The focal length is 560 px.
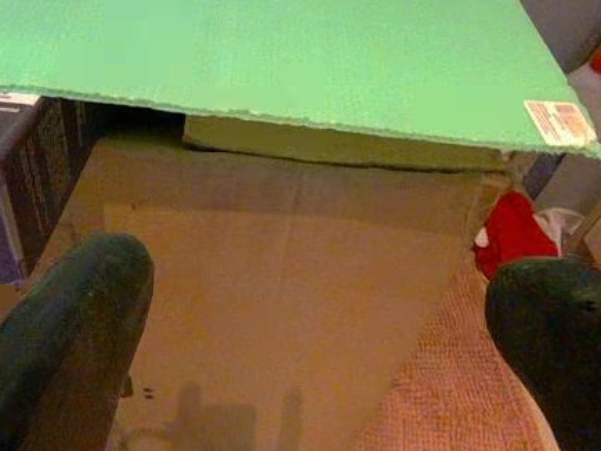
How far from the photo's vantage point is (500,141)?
0.697 feet

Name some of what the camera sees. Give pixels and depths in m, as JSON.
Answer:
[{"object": "cardboard box", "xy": [281, 269], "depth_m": 0.313}, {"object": "reddish mat", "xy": [459, 435], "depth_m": 0.703}]

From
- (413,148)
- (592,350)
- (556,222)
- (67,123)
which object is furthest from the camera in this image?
(556,222)

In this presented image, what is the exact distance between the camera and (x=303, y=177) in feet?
0.845

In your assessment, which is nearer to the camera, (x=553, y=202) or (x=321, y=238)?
(x=321, y=238)

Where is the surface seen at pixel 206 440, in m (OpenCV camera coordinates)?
(-0.092, 0.210, 0.537)

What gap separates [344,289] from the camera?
329mm

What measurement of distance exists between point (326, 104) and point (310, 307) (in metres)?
0.161

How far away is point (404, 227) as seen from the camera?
287 mm

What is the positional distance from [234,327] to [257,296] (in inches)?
1.57

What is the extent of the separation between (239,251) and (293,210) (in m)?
0.043

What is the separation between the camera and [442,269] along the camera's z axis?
0.315 metres

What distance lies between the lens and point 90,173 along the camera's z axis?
25.2 centimetres

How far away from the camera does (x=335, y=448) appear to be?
0.554 m

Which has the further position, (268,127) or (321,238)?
(321,238)

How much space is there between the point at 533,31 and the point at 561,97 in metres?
0.059

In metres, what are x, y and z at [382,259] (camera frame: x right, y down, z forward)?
(0.044, 0.019, 0.307)

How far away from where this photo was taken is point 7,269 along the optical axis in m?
0.180
